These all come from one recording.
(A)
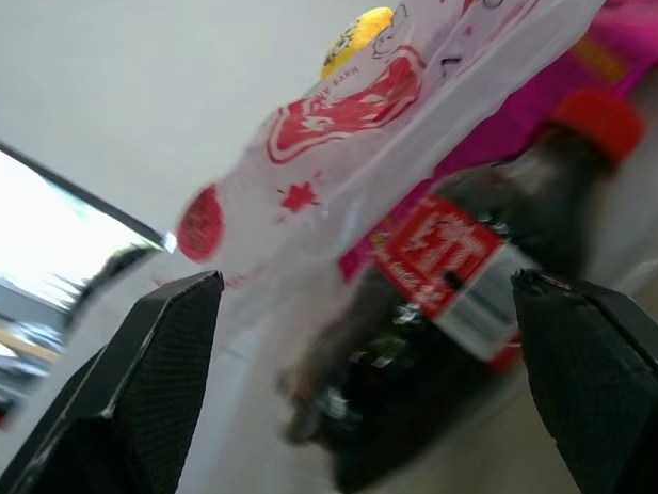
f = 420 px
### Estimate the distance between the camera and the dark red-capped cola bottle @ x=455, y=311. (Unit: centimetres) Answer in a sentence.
It's 11.1 cm away.

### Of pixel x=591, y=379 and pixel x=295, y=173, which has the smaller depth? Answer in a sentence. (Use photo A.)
The closer one is pixel x=591, y=379.

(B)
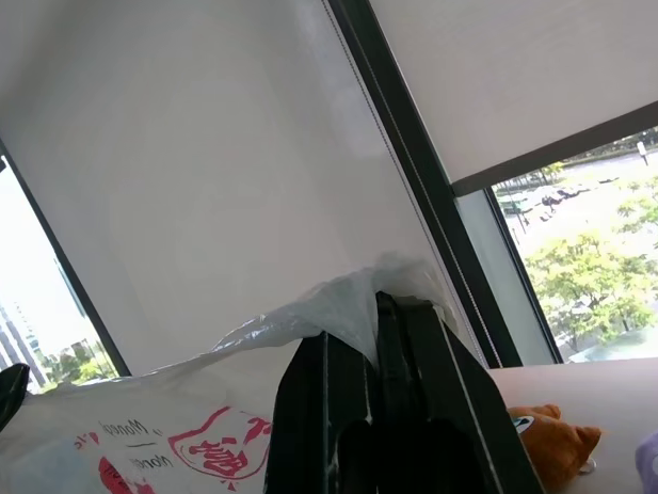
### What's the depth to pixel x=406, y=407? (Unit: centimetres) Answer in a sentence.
It's 6.5 cm away.

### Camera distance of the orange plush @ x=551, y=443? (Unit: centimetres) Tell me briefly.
About 36.3 cm from the camera.

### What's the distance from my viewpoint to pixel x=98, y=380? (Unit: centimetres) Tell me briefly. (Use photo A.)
Approximately 6.1 cm.

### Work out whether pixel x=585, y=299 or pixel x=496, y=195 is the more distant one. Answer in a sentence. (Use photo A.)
I'd go with pixel x=496, y=195.

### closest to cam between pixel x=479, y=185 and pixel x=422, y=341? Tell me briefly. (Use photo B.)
Pixel x=422, y=341.

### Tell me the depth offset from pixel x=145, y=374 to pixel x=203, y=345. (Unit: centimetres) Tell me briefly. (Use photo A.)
By about 2.9 cm.

